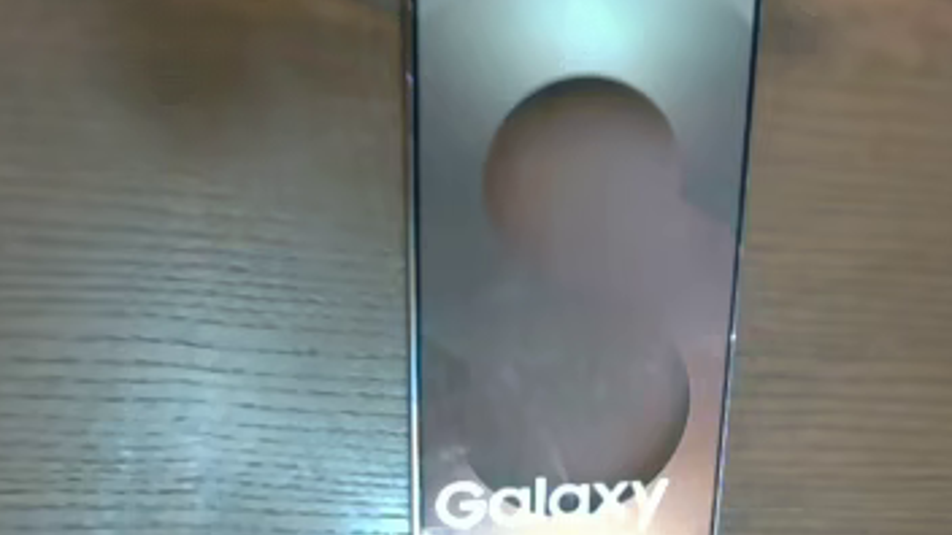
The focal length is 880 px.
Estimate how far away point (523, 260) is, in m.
0.202
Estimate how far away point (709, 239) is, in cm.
20.7
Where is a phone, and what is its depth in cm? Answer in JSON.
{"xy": [582, 31], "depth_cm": 18.9}
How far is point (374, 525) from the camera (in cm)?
22.0
